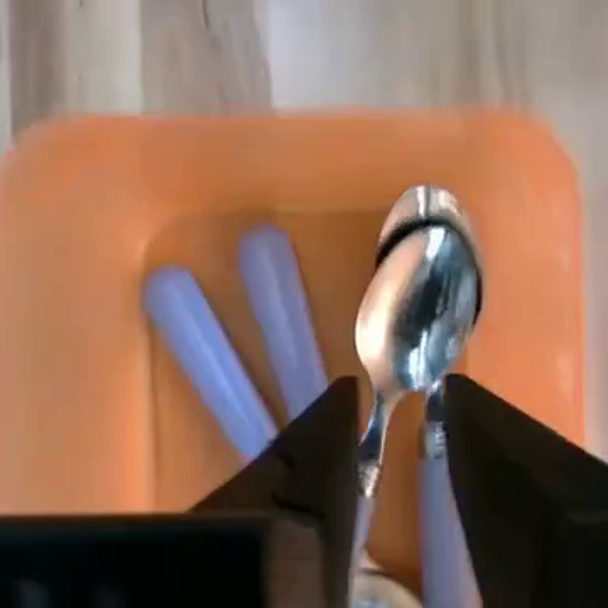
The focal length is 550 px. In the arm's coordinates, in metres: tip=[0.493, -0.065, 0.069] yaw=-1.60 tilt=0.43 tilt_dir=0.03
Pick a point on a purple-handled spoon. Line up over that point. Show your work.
Purple-handled spoon: at (412, 321)
Where the gripper would land: (397, 388)
Gap right in the image ≈ 0.004 m
Gap up in the image ≈ 0.017 m
Image right, in the arm's axes = (cos(yaw), sin(yaw)) = (cos(-1.60), sin(-1.60)) = (-0.029, -1.000)
Image up, in the arm's axes = (-sin(yaw), cos(yaw)) = (1.000, -0.029)
Move = gap right × image right + gap up × image up = 0.004 × (-0.029, -1.000) + 0.017 × (1.000, -0.029) = (0.017, -0.004) m
New position = tip + move = (0.493, -0.065) + (0.017, -0.004) = (0.510, -0.069) m
Distance to move = √(0.017² + (-0.004)²) = 0.017 m
Lined up to begin with (within 0.02 m)? 0.017 < 0.02, so yes
